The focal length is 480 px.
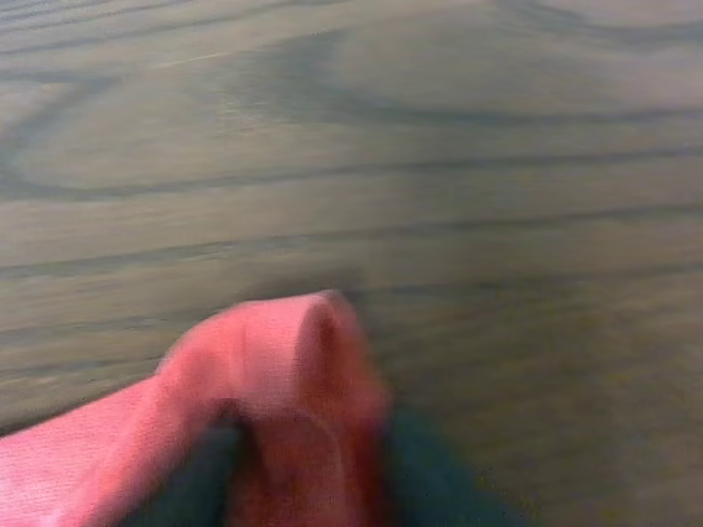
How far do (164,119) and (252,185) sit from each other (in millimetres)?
39

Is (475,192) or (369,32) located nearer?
(475,192)

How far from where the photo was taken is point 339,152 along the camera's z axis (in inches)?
5.19

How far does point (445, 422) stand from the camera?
0.336ft

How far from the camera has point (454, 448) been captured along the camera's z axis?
0.328ft

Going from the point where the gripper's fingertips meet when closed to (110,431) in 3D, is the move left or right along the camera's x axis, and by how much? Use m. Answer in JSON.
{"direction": "left", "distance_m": 0.041}

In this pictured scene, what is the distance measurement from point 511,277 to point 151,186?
0.324 ft

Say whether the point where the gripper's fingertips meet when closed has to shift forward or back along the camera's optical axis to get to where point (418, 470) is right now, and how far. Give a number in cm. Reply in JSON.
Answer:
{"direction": "back", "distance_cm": 2.8}

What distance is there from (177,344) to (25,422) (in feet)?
0.130

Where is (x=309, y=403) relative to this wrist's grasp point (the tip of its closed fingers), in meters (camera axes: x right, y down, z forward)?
(0.001, -0.007, -0.002)

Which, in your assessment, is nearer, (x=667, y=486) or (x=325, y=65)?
(x=667, y=486)

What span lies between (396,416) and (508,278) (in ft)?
0.158

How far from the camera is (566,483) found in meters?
0.097

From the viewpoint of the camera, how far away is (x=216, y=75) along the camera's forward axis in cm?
14.7

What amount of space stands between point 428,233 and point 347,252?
0.067 feet

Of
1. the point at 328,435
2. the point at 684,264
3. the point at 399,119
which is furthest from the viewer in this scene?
the point at 399,119

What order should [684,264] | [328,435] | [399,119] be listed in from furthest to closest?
[399,119] → [684,264] → [328,435]

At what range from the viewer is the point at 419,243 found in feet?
0.392

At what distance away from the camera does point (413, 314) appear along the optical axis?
11.2 centimetres

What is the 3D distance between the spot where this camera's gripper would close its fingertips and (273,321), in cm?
2.4

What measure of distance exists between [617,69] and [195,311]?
133mm

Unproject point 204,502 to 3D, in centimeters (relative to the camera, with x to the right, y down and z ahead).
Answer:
(-2.1, 3.4, 6.5)

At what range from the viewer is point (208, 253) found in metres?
0.121

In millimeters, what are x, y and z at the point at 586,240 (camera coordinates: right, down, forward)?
(55, -5, 118)

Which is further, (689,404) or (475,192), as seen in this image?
(475,192)

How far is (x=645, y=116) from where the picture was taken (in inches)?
5.21

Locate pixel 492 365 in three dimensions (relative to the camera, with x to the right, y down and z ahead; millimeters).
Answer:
(30, 22, 107)
